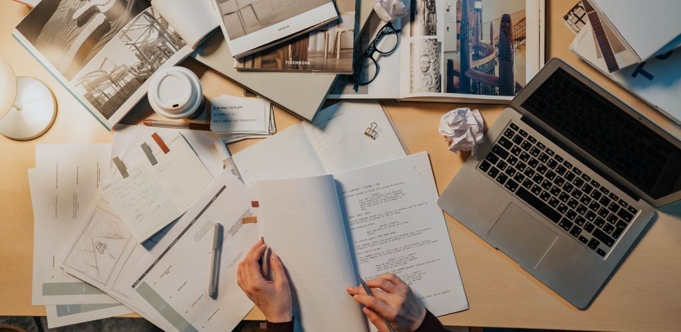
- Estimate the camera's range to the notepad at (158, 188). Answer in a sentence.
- It's roughly 34.6 inches from the lens.
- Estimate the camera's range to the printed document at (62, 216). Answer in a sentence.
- It's roughly 34.8 inches from the lens.
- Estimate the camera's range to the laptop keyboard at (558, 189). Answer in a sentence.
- It's roughly 34.0 inches from the lens.
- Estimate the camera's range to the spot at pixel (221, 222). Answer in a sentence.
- It's roughly 34.5 inches from the lens.
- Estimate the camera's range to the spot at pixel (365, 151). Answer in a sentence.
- It's roughly 35.3 inches from the lens.
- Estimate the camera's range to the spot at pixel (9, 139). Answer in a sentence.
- It's roughly 35.3 inches from the lens.
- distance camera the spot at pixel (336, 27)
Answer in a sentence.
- I'd say 34.3 inches.
